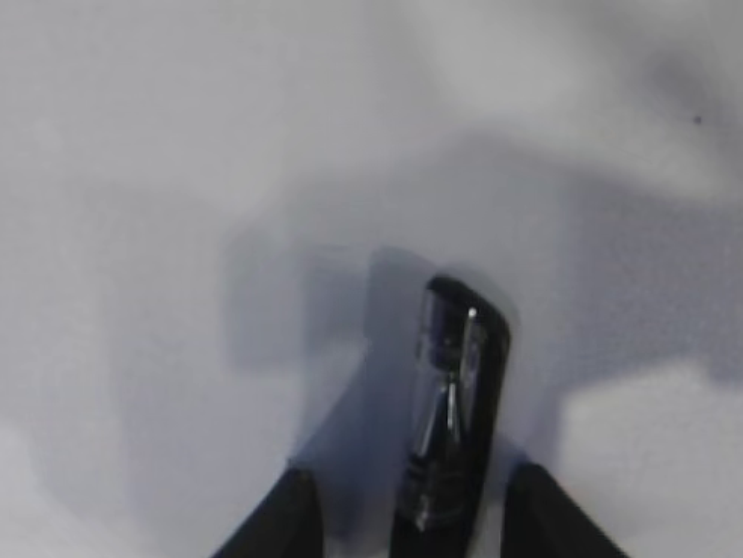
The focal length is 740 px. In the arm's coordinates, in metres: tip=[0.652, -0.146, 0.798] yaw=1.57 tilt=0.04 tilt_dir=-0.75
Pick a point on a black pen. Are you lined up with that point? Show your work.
Black pen: at (449, 409)
Going straight down, the gripper lands at: (407, 490)
Offset right in the image ~ 0.007 m
Offset up in the image ~ 0.019 m
Image right, in the arm's axes = (cos(yaw), sin(yaw)) = (cos(1.57), sin(1.57)) = (0.001, 1.000)
Image up, in the arm's axes = (-sin(yaw), cos(yaw)) = (-1.000, 0.001)
Move = offset right * image right + offset up * image up = 0.007 * (0.001, 1.000) + 0.019 * (-1.000, 0.001) = (-0.019, 0.007) m
Target = tip + move = (0.652, -0.146) + (-0.019, 0.007) = (0.633, -0.139) m
Length of the move = sqrt((-0.019)**2 + 0.007**2) = 0.02025 m
Lined up (within 0.02 m)? 0.02025 >= 0.02, so no
